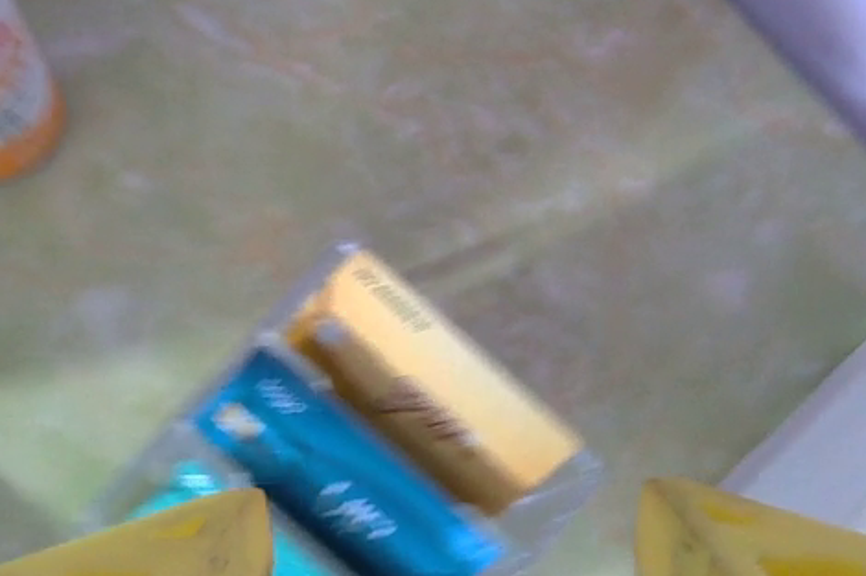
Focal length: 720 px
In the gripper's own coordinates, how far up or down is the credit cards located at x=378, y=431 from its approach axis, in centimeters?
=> down by 7.2 cm
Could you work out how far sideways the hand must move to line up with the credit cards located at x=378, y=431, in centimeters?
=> left by 2.0 cm
